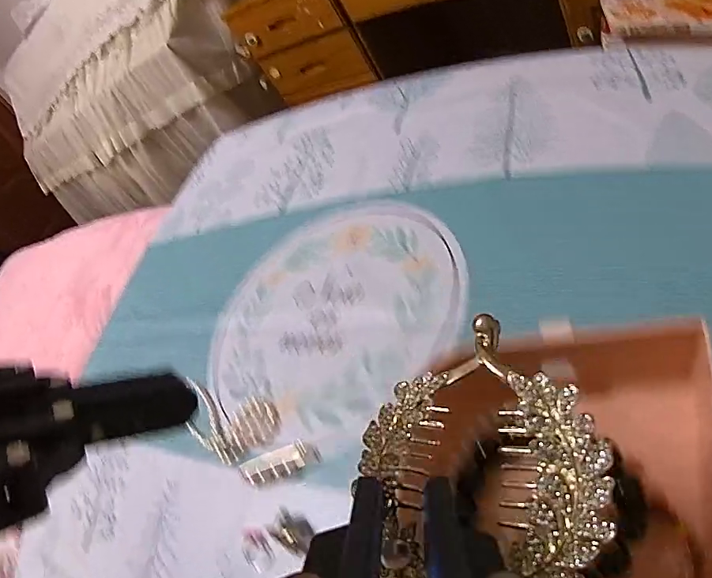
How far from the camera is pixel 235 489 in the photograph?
10.87 inches

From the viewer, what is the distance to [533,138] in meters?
0.336

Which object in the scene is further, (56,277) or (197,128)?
(197,128)

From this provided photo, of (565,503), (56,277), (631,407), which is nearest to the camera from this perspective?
(565,503)

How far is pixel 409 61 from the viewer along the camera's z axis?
1.122 m

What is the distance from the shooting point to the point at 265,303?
0.367 metres

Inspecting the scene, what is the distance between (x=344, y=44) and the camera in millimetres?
1113

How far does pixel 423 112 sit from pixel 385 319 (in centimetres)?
22.9

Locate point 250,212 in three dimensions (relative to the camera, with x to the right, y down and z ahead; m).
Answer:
(-0.104, -0.078, 0.467)

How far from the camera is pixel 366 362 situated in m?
0.285

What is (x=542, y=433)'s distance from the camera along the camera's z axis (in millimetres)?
133

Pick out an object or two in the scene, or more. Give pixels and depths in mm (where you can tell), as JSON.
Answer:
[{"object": "pink box", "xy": [706, 452]}, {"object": "gold rhinestone hair comb", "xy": [565, 476], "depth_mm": 125}]

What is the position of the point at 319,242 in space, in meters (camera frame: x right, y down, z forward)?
(-0.029, -0.037, 0.379)

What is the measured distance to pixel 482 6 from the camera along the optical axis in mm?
906

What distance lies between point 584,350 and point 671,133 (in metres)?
0.212

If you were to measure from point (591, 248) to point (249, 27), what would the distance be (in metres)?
1.206

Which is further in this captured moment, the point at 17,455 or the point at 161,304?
the point at 161,304

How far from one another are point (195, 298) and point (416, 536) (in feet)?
1.163
